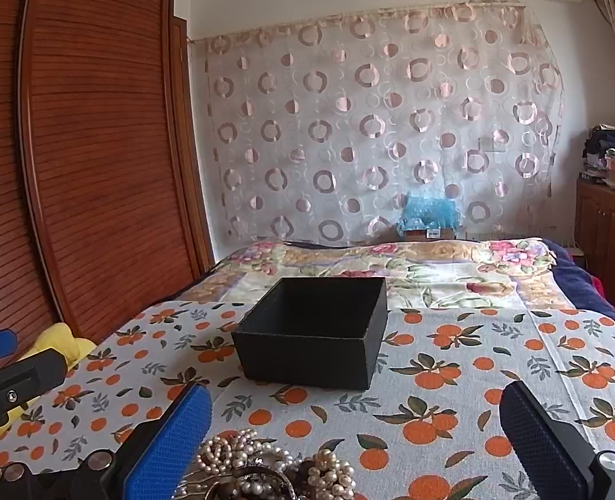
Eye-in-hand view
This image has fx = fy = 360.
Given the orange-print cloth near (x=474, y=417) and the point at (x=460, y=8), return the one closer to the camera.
the orange-print cloth near (x=474, y=417)
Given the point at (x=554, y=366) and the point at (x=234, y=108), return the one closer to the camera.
the point at (x=554, y=366)
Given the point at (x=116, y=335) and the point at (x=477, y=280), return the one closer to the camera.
the point at (x=116, y=335)
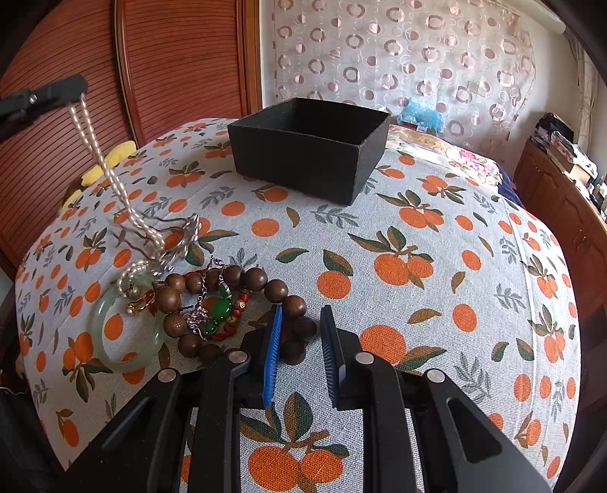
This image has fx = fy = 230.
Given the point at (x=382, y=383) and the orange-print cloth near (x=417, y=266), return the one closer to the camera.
the point at (x=382, y=383)
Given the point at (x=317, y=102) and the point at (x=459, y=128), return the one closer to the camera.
the point at (x=317, y=102)
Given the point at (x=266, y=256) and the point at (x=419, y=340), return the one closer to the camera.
the point at (x=419, y=340)
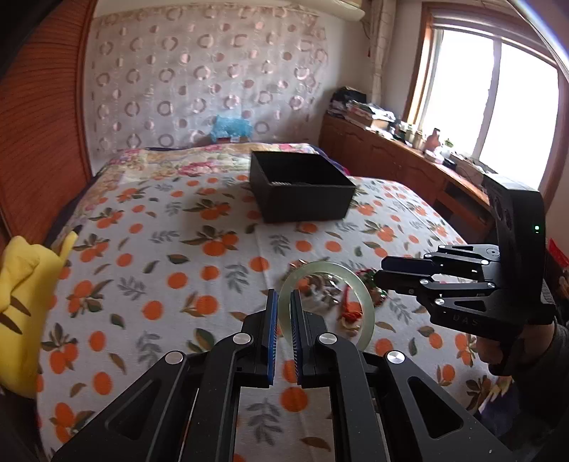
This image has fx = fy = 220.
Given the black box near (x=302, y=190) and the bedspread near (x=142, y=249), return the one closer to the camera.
the bedspread
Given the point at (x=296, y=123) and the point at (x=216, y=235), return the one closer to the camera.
the point at (x=216, y=235)
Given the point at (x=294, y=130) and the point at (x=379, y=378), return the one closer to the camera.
the point at (x=379, y=378)
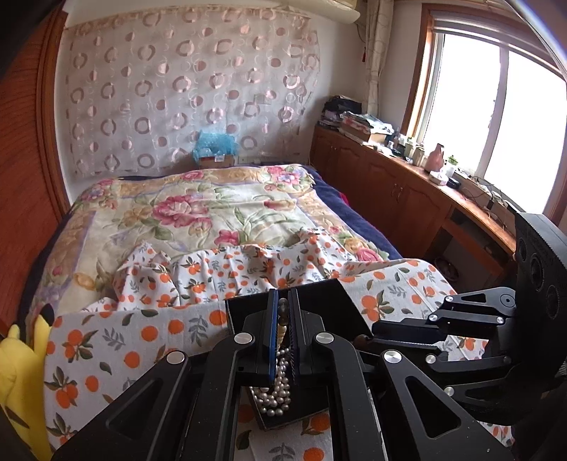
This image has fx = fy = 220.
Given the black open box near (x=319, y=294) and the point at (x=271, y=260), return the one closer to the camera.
the black open box near (x=319, y=294)
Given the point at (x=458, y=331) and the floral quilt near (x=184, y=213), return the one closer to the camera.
the point at (x=458, y=331)
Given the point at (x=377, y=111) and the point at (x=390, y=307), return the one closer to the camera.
the point at (x=390, y=307)
